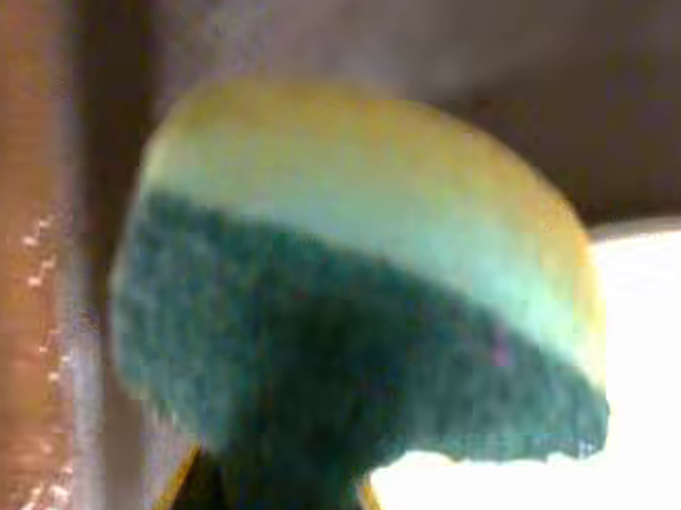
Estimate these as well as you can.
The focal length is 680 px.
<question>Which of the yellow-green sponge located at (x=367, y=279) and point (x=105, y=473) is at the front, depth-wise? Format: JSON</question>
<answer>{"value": "yellow-green sponge located at (x=367, y=279)"}</answer>
